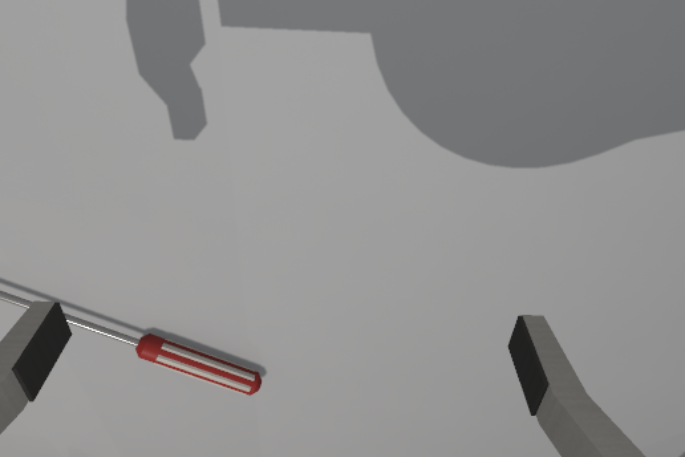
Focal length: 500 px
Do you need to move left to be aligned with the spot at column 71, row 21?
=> yes
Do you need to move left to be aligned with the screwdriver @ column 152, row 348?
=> yes
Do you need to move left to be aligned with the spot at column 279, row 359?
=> yes
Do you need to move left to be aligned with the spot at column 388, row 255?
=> no
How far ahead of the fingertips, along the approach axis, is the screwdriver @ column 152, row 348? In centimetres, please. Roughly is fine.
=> 6 cm
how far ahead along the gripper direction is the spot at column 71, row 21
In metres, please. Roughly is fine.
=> 0.07 m
